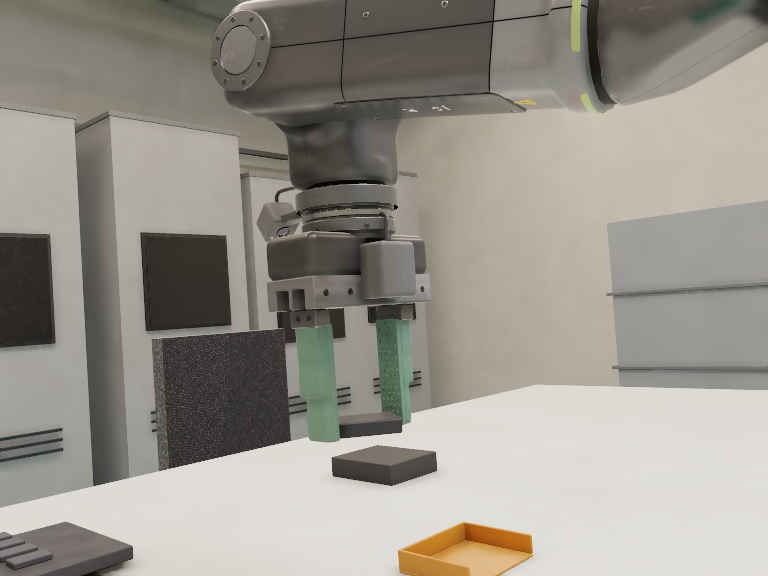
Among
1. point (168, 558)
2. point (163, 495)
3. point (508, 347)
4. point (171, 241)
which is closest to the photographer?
point (168, 558)

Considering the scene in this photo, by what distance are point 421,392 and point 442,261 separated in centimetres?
123.7

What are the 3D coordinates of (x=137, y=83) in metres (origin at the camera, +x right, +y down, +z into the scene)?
(-1.888, -1.566, 5.427)

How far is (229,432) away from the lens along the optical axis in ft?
7.999

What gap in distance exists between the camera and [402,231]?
5.646 metres

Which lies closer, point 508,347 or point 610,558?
point 610,558

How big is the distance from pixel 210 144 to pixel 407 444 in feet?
11.577

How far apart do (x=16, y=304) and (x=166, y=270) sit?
2.747 feet

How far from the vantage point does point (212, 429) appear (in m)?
2.390

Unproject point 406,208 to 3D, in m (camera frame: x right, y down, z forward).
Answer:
(0.181, -0.640, 5.702)

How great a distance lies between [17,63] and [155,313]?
2187 mm

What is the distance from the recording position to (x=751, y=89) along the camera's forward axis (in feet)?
14.814

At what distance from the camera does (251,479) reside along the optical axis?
1.060 metres

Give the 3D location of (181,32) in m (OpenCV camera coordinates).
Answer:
(-1.641, -2.070, 5.743)

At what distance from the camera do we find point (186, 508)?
36.12 inches

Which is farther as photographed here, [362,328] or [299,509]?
[362,328]

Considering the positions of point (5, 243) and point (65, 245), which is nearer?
point (5, 243)

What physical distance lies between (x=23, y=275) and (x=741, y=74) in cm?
441.3

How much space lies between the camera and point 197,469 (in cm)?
115.9

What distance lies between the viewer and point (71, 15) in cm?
508.9

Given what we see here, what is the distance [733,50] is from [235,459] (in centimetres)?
107.7

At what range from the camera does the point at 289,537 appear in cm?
76.7

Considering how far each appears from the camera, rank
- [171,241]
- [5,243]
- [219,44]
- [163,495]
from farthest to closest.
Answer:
1. [171,241]
2. [5,243]
3. [163,495]
4. [219,44]
